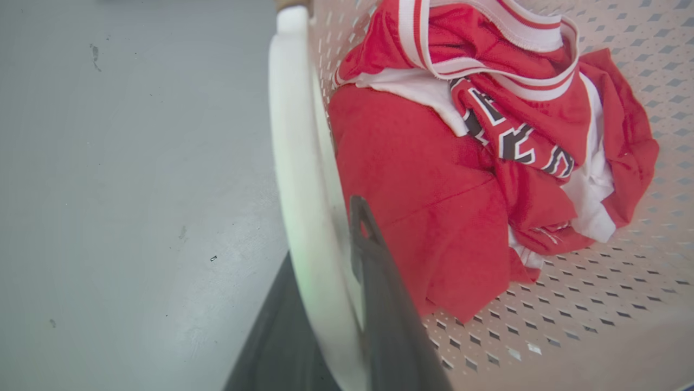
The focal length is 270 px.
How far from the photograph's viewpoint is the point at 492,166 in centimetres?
18.8

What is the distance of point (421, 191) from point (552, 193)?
92 mm

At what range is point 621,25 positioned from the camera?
0.603 feet

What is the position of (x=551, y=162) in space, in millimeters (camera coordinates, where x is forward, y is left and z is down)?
(172, -134, -16)

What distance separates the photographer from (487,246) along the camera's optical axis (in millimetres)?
185

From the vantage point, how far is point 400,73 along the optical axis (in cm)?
18.4

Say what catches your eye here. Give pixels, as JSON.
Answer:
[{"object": "white loop handle", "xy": [295, 163]}]

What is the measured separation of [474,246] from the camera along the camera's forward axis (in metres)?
0.18

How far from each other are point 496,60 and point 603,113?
0.375 feet

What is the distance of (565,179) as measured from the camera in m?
0.18

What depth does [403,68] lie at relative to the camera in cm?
18.0

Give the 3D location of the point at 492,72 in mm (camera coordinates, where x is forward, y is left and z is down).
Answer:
(170, -94, -74)

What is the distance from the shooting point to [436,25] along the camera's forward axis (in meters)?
0.17

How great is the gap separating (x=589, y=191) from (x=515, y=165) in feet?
0.26

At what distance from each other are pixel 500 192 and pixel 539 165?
0.097ft
